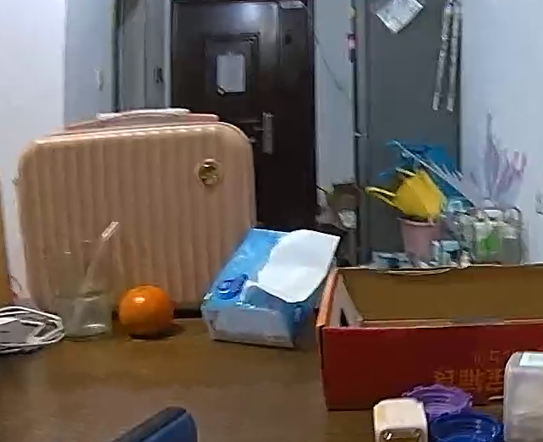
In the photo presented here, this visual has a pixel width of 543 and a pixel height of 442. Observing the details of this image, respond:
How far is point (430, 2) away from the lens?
10.517ft

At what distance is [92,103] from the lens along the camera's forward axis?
3.363 meters

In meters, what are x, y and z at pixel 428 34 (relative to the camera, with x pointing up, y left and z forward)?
(1.014, -0.813, 3.229)

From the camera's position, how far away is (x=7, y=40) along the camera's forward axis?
2.854m

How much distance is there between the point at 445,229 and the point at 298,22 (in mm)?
2955

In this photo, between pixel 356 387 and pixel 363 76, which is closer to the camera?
pixel 356 387

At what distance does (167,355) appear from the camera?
0.657 meters

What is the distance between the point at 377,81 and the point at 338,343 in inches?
117.07

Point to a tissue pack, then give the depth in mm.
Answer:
(268,294), 633 mm

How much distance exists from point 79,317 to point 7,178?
8.129 feet

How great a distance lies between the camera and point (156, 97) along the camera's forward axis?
484.9 cm

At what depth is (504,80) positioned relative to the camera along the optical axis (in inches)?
97.23

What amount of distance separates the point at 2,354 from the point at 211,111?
4559mm

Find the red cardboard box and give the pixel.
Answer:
[509, 349]

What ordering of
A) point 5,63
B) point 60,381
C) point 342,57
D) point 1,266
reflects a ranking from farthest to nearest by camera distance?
point 342,57 > point 5,63 > point 1,266 > point 60,381

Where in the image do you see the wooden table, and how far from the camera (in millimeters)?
[251,429], 470 millimeters

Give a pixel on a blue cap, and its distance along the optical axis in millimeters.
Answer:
(467, 439), 385 millimeters

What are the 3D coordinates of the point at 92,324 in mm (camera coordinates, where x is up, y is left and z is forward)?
(-119, 217, 728)

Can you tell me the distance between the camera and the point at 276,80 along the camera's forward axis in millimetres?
5051

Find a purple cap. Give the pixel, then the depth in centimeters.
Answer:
[441,395], 45.3 centimeters

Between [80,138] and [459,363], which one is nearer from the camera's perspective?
[459,363]

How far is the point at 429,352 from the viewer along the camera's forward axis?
18.32 inches
